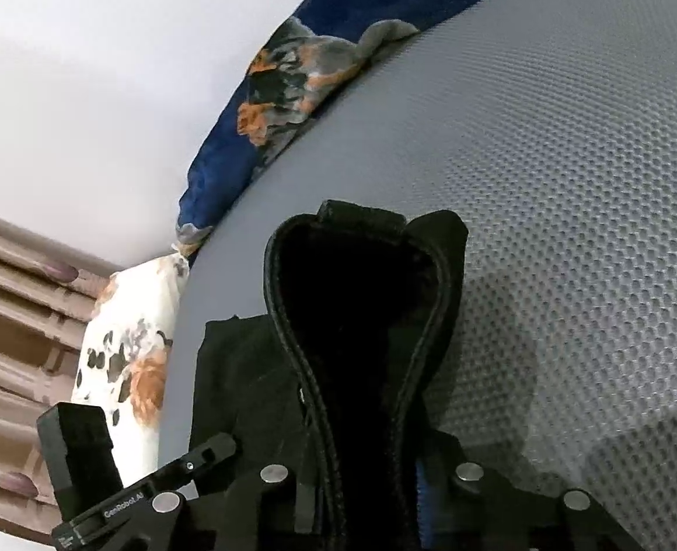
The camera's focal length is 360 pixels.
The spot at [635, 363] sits 9.7 cm from the camera.
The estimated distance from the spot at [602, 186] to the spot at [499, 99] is 10.8 cm.
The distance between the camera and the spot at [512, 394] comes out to 13.6 cm.
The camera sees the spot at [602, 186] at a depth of 13.1 cm.
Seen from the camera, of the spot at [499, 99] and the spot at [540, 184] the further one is the spot at [499, 99].
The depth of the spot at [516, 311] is 15.1 cm.
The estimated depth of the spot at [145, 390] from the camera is 64.5 cm.
